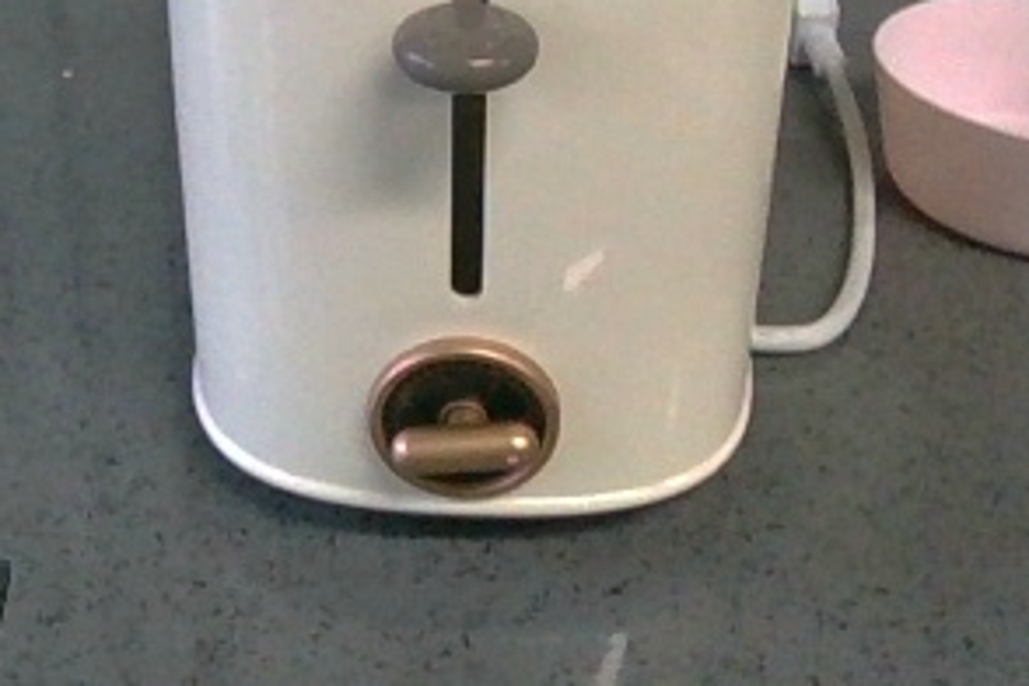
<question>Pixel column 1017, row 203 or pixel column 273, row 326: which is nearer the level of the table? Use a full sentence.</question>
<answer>The one that's lower is pixel column 1017, row 203.</answer>
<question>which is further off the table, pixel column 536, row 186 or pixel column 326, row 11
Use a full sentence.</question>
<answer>The one that's higher is pixel column 326, row 11.</answer>
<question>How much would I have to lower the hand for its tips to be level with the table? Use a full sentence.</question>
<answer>To bring its tips level with the table, the hand must descend 15.3 cm.</answer>
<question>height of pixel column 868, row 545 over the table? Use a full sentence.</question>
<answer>Measured up from the table, pixel column 868, row 545 is at 0.0 cm.</answer>
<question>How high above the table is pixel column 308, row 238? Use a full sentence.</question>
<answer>Measured up from the table, pixel column 308, row 238 is at 8.1 cm.</answer>
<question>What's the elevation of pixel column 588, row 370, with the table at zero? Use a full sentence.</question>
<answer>Measured up from the table, pixel column 588, row 370 is at 5.2 cm.</answer>
